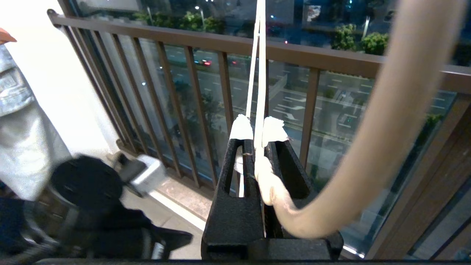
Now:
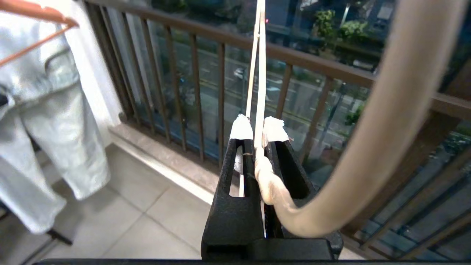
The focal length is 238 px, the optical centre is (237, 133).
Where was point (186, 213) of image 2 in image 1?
[184, 248]
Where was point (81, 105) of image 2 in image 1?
[42, 130]
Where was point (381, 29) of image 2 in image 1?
out of view
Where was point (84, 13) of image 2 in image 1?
[69, 39]
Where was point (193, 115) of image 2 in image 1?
[180, 134]
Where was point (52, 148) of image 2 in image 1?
[15, 181]
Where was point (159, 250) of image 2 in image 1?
out of view
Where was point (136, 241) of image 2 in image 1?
out of view
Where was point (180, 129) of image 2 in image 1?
[171, 152]
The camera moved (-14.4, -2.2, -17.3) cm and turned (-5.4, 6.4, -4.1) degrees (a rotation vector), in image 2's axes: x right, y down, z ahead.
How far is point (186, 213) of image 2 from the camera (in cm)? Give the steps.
In image 1: (184, 248)
Lens distortion: small
With the camera's turn undone = (184, 248) rotated by (5.4, -6.4, 4.1) degrees = (151, 220)
Parallax in x = 151 - 186 = -35 px
Pixels from centre = 151 - 237 = -86 px
Depth = (focal length * move right - pixels from centre * move ahead) / parallax = (238 * (-14.4) - (-86) * (-17.3)) / (-35) = (-3427.2 - 1487.8) / (-35) = -4915 / (-35) = 140.4 cm
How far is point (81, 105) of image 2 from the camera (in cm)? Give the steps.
In image 1: (42, 130)
Lens distortion: small
With the camera's turn undone = (42, 130) rotated by (5.4, -6.4, 4.1) degrees = (-8, 89)
Parallax in x = -8 - 81 = -89 px
Pixels from centre = -8 - 237 = -245 px
Depth = (focal length * move right - pixels from centre * move ahead) / parallax = (238 * (-14.4) - (-245) * (-17.3)) / (-89) = (-3427.2 - 4238.5) / (-89) = -7665.7 / (-89) = 86.1 cm
